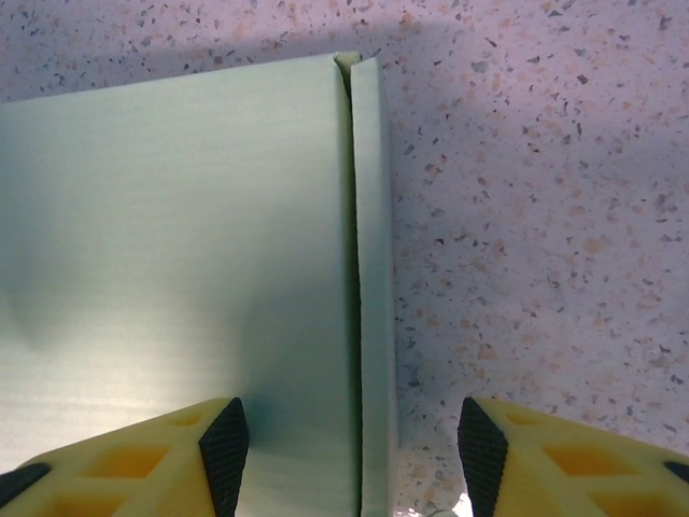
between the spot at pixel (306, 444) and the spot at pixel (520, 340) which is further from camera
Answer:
spot at pixel (520, 340)
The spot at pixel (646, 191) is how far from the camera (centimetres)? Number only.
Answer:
11.0
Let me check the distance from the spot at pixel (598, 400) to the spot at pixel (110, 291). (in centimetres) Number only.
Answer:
13.1
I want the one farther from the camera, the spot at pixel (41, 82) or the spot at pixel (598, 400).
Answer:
spot at pixel (41, 82)
